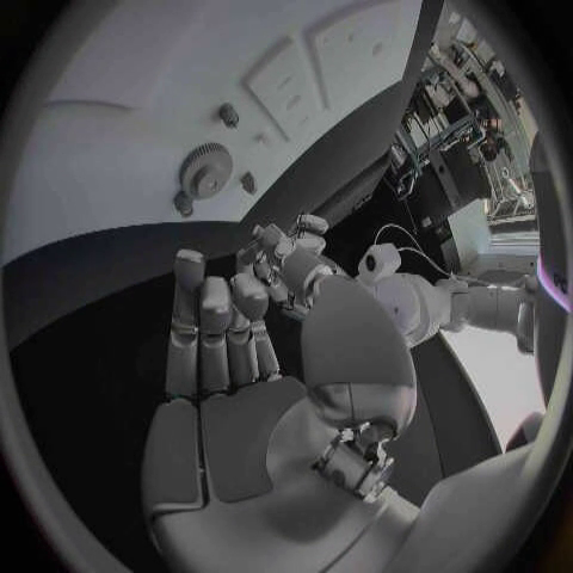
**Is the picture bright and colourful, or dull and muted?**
It is dull and muted, with mostly grey tones.

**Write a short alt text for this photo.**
Fisheye view of a grey robot hand near a pale surface holding a toothed wheel and a few small parts.

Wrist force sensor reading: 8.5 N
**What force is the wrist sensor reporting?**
The wrist sensor is reporting a force of 8.5 N.

**Looking at this photo, would you say the gear at (x=204, y=167) is nearer to the camera than the point at (x=414, y=222)? True or false?**
True.

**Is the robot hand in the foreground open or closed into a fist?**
The hand looks open, with its fingers extended rather than closed into a fist.

